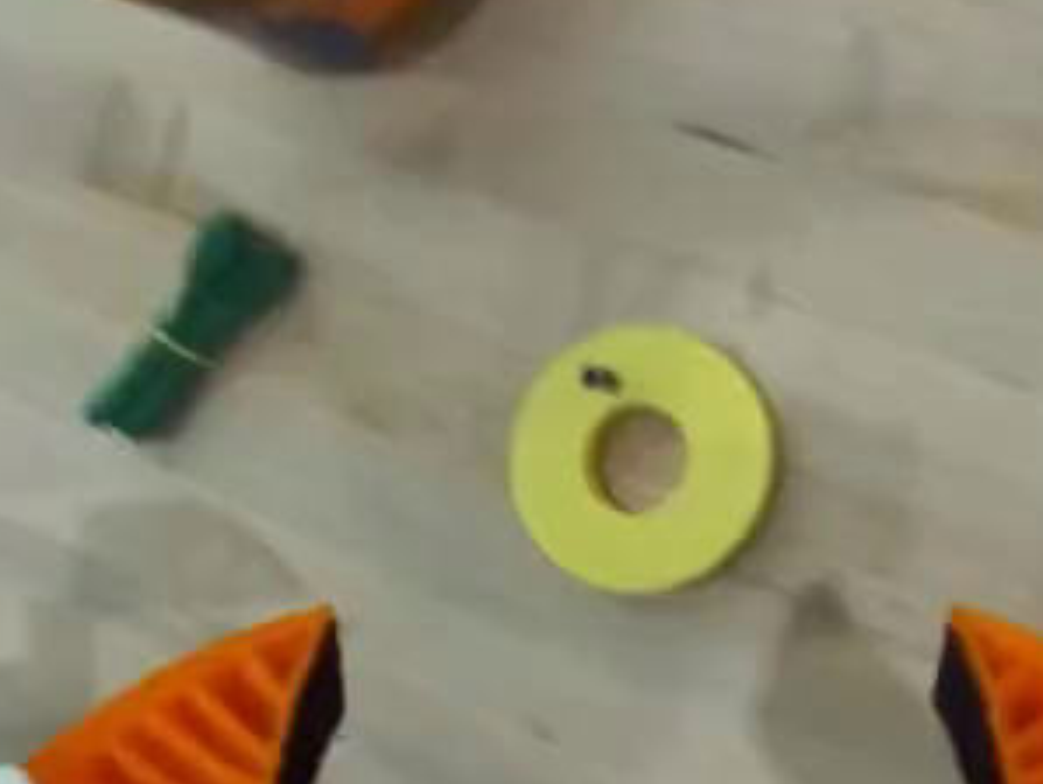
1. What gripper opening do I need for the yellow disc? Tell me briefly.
Approximately 9.1 centimeters.
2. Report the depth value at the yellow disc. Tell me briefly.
That's 42.4 centimeters.
